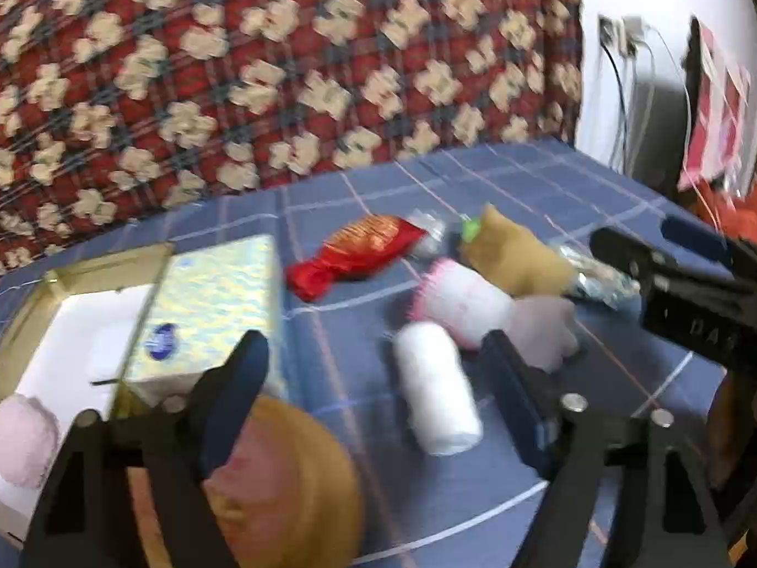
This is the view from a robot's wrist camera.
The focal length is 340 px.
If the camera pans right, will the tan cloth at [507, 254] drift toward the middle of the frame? Yes
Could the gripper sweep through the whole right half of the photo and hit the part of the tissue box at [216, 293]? No
